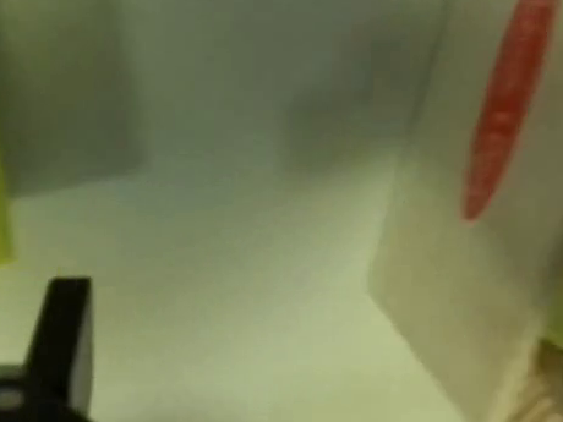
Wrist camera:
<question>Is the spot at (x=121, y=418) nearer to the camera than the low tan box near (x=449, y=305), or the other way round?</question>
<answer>The low tan box near (x=449, y=305).</answer>
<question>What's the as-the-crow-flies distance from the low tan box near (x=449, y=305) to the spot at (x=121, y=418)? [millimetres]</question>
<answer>91 millimeters.</answer>
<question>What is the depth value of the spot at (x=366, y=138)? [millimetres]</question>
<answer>220 millimeters.</answer>
